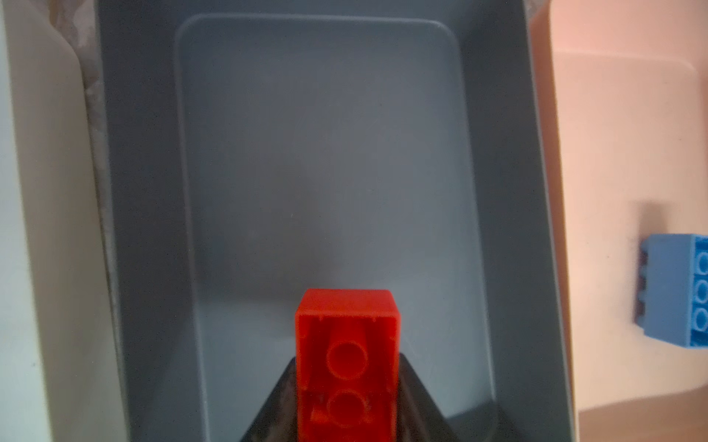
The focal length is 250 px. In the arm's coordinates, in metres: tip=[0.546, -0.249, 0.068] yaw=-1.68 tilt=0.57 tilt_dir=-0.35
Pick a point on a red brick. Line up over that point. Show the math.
Red brick: pixel (347, 344)
Spot straight below the gripper: (344, 371)
Offset right in the image ~ -0.002 m
Offset up in the image ~ 0.016 m
Image right, in the arm's axes = (cos(yaw), sin(yaw)) = (cos(-1.68), sin(-1.68)) = (-0.109, -0.994)
Image up, in the arm's axes = (-sin(yaw), cos(yaw)) = (0.994, -0.109)
Move = offset right * image right + offset up * image up = -0.002 * (-0.109, -0.994) + 0.016 * (0.994, -0.109) = (0.016, 0.000) m
Target = tip + move = (0.546, -0.249) + (0.016, 0.000) = (0.562, -0.249) m
Length of the move = sqrt(0.016**2 + 0.000**2) = 0.016 m
Lined up to begin with (within 0.02 m)? 0.016 < 0.02, so yes
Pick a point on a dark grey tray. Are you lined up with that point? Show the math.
Dark grey tray: pixel (325, 133)
Spot straight below the gripper: (344, 371)
Offset right in the image ~ -0.003 m
Offset up in the image ~ 0.105 m
Image right, in the arm's axes = (cos(yaw), sin(yaw)) = (cos(-1.68), sin(-1.68)) = (-0.109, -0.994)
Image up, in the arm's axes = (-sin(yaw), cos(yaw)) = (0.994, -0.109)
Move = offset right * image right + offset up * image up = -0.003 * (-0.109, -0.994) + 0.105 * (0.994, -0.109) = (0.105, -0.008) m
Target = tip + move = (0.546, -0.249) + (0.105, -0.008) = (0.651, -0.257) m
Length of the move = sqrt(0.105**2 + (-0.008)**2) = 0.105 m
Lined up (within 0.02 m)? 0.105 >= 0.02, so no
